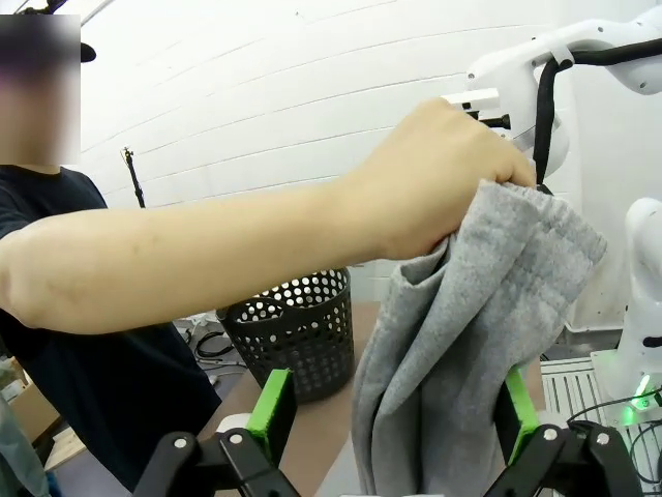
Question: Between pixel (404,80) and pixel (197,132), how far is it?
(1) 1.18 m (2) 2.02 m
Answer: (1) 1.18 m

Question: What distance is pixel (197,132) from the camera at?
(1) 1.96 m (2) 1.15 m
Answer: (1) 1.96 m

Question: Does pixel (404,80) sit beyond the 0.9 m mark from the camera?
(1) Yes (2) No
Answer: (1) Yes

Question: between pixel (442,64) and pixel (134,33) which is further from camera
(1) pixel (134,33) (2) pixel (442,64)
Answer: (1) pixel (134,33)

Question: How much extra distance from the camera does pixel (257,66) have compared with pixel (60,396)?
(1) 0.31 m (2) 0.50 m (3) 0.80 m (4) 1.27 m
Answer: (4) 1.27 m

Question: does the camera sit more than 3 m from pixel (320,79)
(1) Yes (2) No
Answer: (2) No

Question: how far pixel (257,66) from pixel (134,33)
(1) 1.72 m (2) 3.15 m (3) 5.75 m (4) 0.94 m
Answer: (4) 0.94 m

